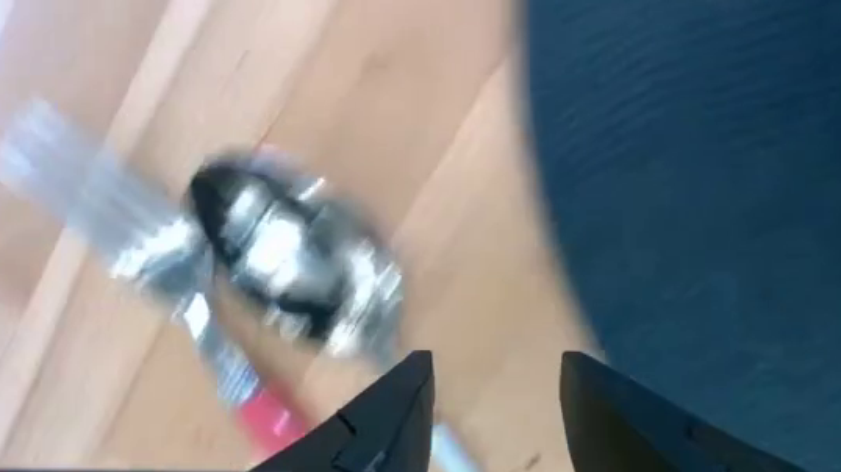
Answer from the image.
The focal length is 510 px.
Judging by the image, which way, down or up, should the fork near (78,172) go to reach the spoon near (297,268)? down
The spoon near (297,268) is fixed in place; which horizontal direction should the fork near (78,172) be shifted to reach it? right
Would the fingertips end up short of the fork near (78,172) if the gripper moved forward exactly 2 inches? Yes or no? yes
i'm wondering: would 4 inches forward take the fingertips past the spoon near (297,268)? Yes or no? yes
